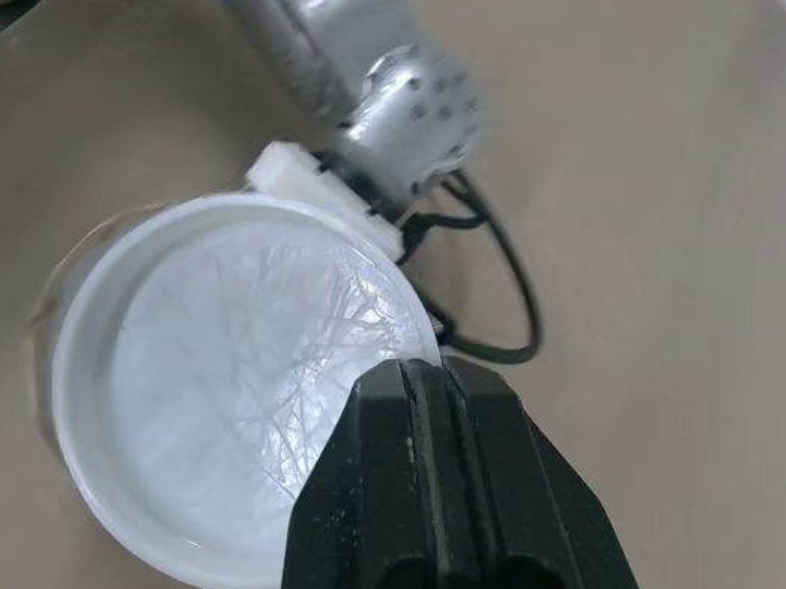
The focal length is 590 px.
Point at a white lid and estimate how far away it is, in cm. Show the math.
Pixel: (223, 331)
Edge pixels: (113, 532), (335, 218)
Apparent size = sqrt((335 - 113)**2 + (532 - 218)**2) = 385 px
Actual size ~ 6.4 cm
Depth = focal length * actual size / apparent size = 590 * 6.4 / 385 = 9.8 cm
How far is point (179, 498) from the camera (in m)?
0.10
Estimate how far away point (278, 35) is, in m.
0.24
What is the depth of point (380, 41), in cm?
24.1
